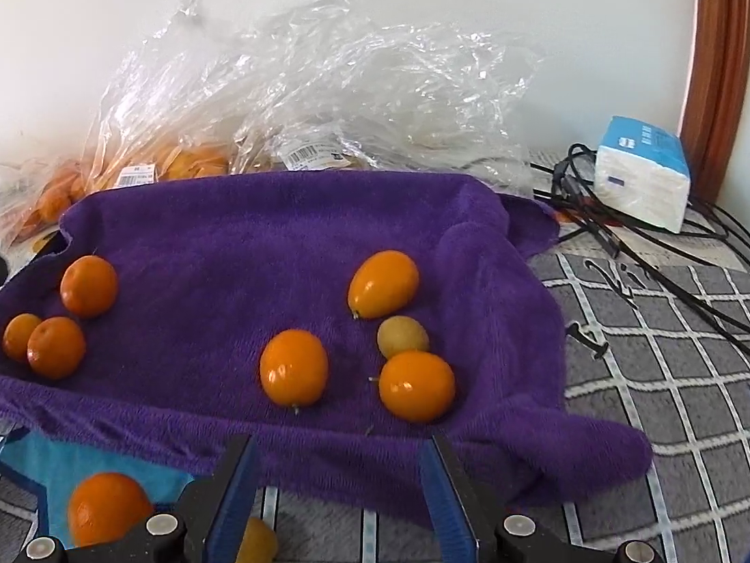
(1) Judging by the photo, is the tissue pack more to the left or more to the right than the kumquats?
Solution: right
(2) Versus the tissue pack, is the yellow fruit near x=253, y=549 further right or further left in the image?
Solution: left
(3) Is the tissue pack closer to the camera or farther from it than the yellow fruit near x=253, y=549?
Solution: farther
(4) If the robot picked up the tissue pack, which way would it have to carry it in the image to reach the kumquats, down or up?
Solution: down
